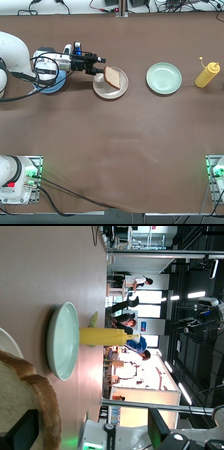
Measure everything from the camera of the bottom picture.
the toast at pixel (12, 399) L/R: left
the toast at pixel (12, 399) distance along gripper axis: 1.0 centimetres
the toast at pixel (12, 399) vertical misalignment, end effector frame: up 0.7 centimetres
